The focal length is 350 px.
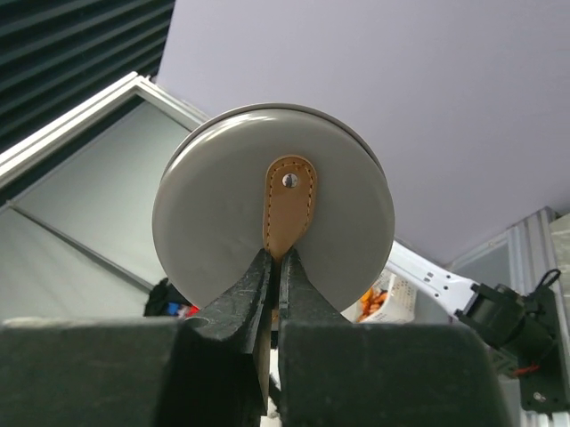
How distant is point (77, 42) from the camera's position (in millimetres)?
2501

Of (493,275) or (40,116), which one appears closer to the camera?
(493,275)

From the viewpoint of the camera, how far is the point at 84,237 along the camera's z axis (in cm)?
260.8

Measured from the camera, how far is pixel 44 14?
7.067 ft

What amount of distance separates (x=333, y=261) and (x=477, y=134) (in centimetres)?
62.4

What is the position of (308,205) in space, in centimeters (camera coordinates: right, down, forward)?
(0.6, -0.3, 13.5)

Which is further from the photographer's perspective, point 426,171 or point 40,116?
point 40,116

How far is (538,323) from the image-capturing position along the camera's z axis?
0.53 meters

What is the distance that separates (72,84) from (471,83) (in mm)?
2989

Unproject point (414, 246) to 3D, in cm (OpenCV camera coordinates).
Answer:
(32.1, 9.2, 91.5)

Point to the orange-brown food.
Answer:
[374, 302]

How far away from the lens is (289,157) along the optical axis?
0.13 metres

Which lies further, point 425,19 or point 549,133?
point 549,133

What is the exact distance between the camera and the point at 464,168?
2.333ft

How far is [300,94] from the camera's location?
73.3 cm

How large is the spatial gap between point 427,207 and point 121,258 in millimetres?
2441

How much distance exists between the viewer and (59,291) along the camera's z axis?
7.851 feet

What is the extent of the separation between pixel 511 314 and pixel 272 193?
0.51 m

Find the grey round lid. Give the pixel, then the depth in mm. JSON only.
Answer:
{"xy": [223, 213], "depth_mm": 139}
